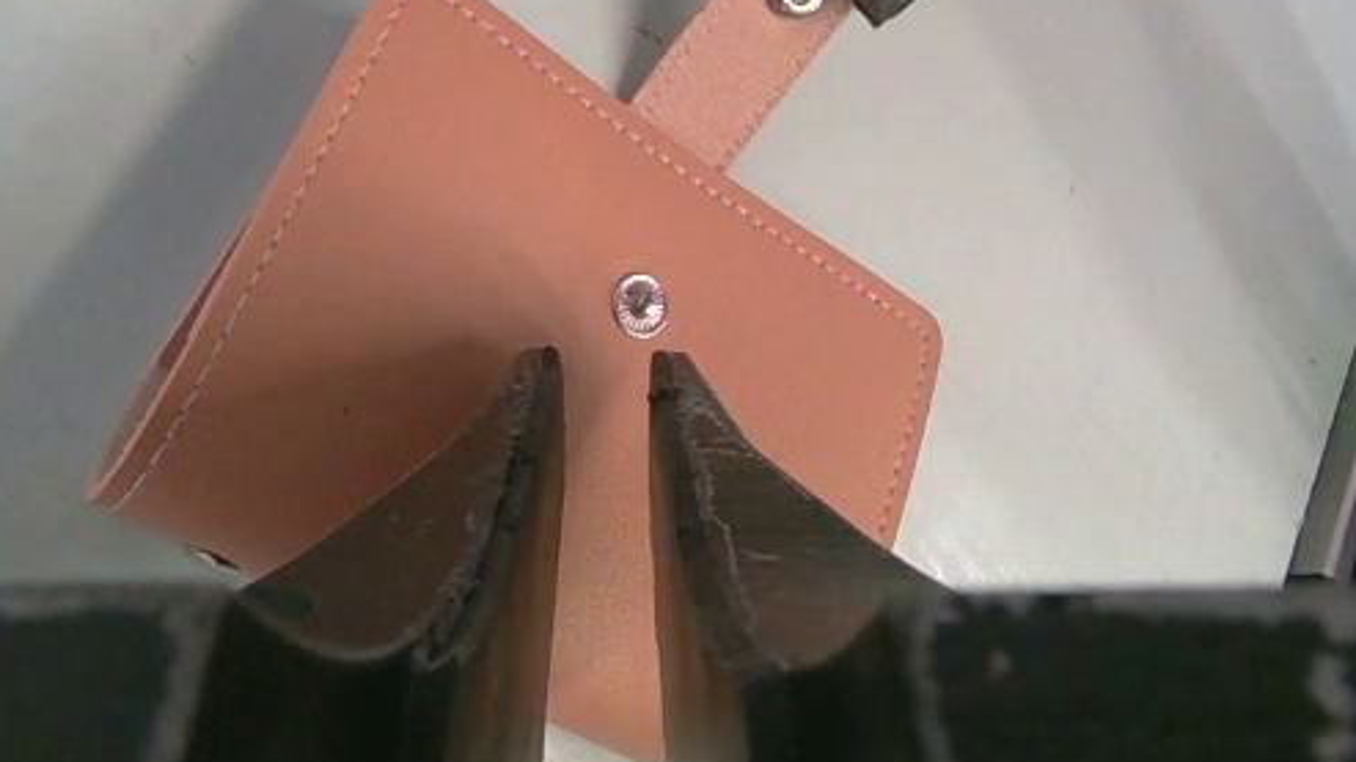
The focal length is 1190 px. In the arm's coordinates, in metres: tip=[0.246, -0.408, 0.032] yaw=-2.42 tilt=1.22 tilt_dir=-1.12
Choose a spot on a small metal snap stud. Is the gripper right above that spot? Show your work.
Small metal snap stud: at (636, 301)
Spot straight below the gripper: (498, 395)
Gap right in the image ≈ 0.009 m
Gap up in the image ≈ 0.012 m
Image right, in the arm's axes = (cos(yaw), sin(yaw)) = (cos(-2.42), sin(-2.42)) = (-0.751, -0.661)
Image up, in the arm's axes = (-sin(yaw), cos(yaw)) = (0.661, -0.751)
Move = gap right × image right + gap up × image up = 0.009 × (-0.751, -0.661) + 0.012 × (0.661, -0.751) = (0.001, -0.015) m
Target = tip + move = (0.246, -0.408) + (0.001, -0.015) = (0.247, -0.423) m
Length of the move = √(0.001² + (-0.015)²) = 0.015 m
Lined up (within 0.02 m)? 0.015 < 0.02, so yes
